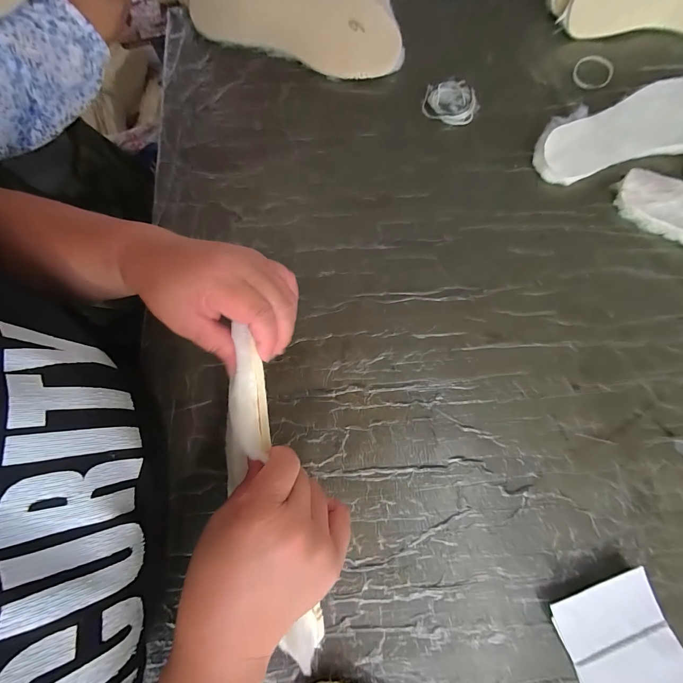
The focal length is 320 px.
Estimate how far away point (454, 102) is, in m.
0.40
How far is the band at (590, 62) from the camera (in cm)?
41.2
